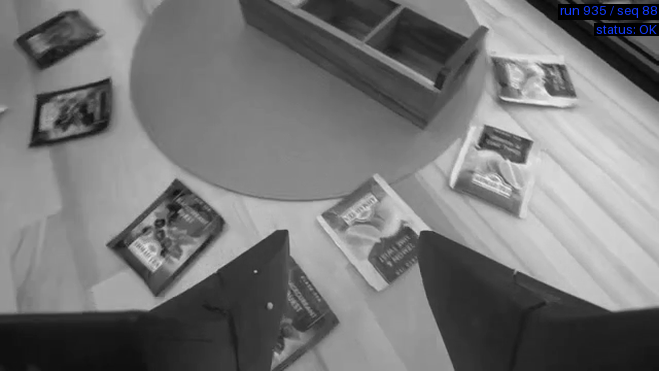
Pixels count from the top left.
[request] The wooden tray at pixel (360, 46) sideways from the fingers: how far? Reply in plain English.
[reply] Roughly 17 mm to the right for the wooden tray at pixel (360, 46).
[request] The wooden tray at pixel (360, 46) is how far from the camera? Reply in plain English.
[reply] Estimated at 291 mm.
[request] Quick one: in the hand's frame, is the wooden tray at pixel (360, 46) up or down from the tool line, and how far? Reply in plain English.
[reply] Should be 69 mm up.
